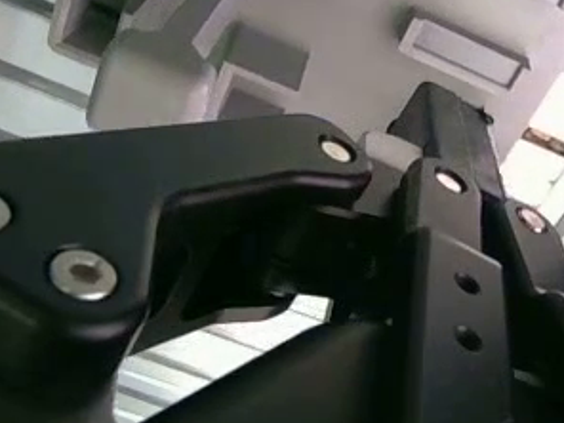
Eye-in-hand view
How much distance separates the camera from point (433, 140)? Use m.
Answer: 0.140 m
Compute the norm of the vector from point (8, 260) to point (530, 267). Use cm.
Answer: 7.3 cm
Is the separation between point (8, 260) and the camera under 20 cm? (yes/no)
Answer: Yes
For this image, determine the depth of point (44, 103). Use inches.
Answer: 15.4 in
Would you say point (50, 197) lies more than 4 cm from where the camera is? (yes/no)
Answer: Yes
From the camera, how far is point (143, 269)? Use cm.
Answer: 8.1 cm
